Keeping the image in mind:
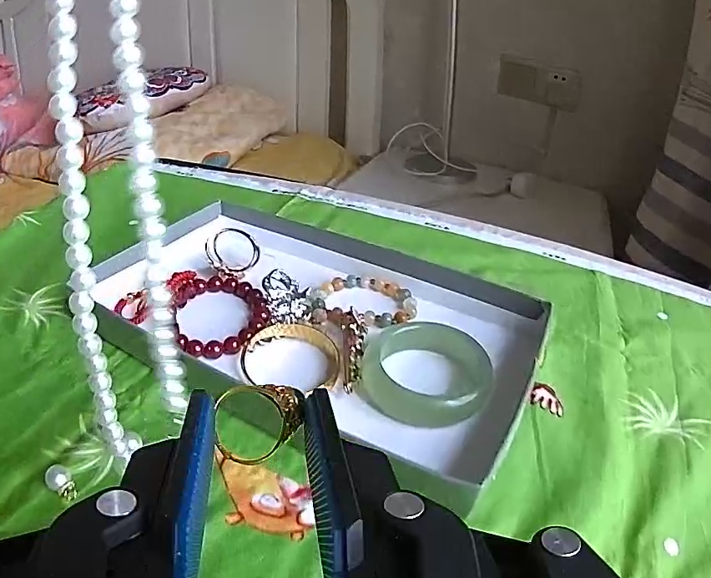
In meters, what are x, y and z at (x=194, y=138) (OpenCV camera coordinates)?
(-0.316, -0.303, 0.961)

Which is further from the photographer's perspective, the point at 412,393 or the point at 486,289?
the point at 486,289

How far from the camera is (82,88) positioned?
4.565ft

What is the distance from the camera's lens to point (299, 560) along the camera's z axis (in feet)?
0.666

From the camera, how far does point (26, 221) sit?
44.6cm

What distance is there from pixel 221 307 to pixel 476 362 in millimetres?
177

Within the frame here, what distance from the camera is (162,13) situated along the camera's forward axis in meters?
1.168

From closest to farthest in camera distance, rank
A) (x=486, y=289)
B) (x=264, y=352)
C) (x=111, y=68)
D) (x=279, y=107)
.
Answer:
1. (x=264, y=352)
2. (x=486, y=289)
3. (x=279, y=107)
4. (x=111, y=68)

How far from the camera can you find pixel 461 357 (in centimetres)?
31.1

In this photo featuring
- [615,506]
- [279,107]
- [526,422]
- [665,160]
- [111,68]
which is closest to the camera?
[615,506]

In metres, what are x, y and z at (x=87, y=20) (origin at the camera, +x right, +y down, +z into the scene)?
(-0.782, -0.830, 1.256)

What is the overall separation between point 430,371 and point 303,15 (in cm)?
100.7

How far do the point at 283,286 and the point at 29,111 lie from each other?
1.192 m

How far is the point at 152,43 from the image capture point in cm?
122.4

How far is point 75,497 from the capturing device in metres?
0.212

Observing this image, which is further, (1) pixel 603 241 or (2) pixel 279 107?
(2) pixel 279 107

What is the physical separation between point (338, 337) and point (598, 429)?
177mm

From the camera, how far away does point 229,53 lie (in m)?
1.163

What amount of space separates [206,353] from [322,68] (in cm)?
97.1

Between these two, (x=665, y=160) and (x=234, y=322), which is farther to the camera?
(x=665, y=160)

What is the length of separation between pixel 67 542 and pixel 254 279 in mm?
332

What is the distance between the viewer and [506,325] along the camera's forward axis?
1.154 feet

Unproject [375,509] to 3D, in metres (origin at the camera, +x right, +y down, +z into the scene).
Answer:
(0.004, 0.036, 0.079)
